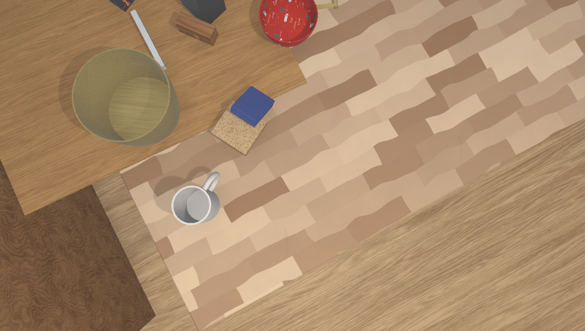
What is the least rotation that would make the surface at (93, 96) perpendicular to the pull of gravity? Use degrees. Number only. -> 84
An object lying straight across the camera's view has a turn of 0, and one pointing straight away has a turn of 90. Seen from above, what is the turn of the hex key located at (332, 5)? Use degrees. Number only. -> 7
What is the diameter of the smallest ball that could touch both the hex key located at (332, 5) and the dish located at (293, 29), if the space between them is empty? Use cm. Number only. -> 2
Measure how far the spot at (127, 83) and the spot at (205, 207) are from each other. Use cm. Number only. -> 28
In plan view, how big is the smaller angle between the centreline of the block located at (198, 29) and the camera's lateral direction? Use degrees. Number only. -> 23
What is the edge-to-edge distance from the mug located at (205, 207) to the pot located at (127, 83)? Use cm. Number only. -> 10
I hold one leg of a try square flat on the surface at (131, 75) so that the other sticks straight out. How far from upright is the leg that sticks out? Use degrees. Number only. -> 79
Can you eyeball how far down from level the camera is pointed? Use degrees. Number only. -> 84
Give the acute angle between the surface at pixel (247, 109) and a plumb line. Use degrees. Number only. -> 57
